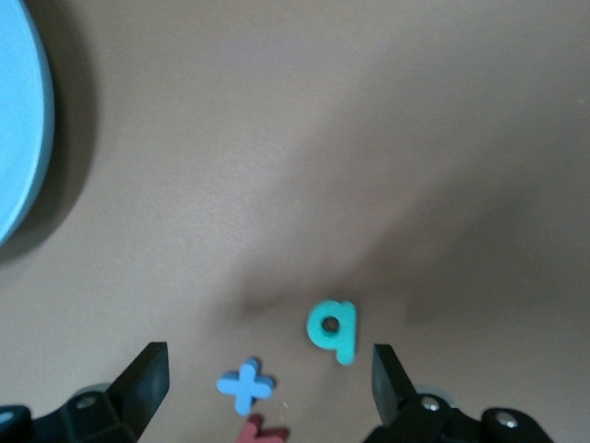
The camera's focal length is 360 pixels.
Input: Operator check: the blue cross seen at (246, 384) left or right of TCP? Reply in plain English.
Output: The blue cross seen at (246, 384) is positioned to the gripper's left.
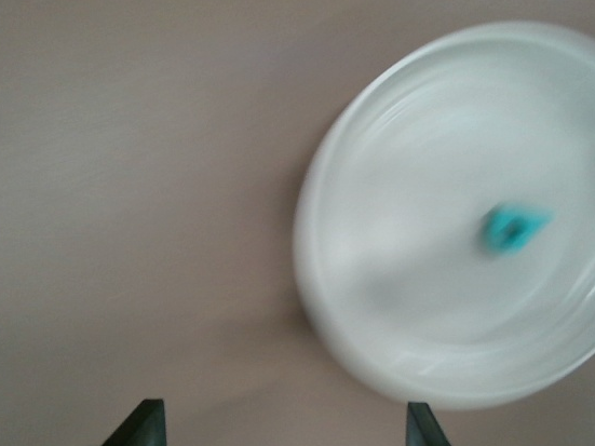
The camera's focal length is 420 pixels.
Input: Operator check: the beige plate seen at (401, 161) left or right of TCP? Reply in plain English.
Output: The beige plate seen at (401, 161) is positioned to the gripper's right.
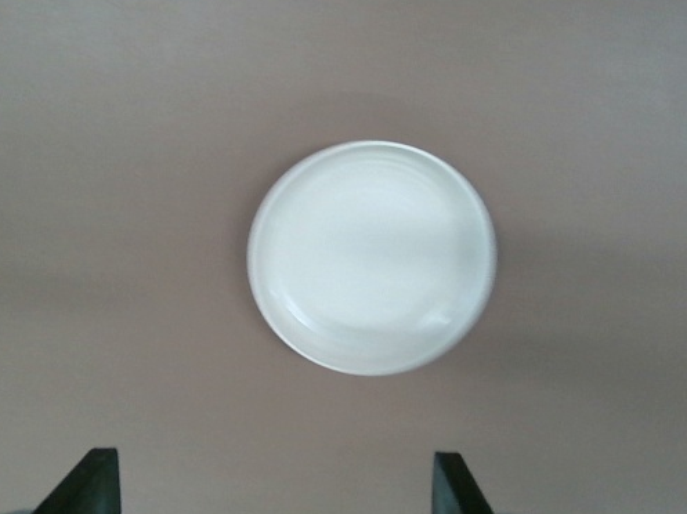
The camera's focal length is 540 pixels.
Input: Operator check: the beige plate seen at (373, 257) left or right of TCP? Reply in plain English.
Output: The beige plate seen at (373, 257) is positioned to the gripper's right.
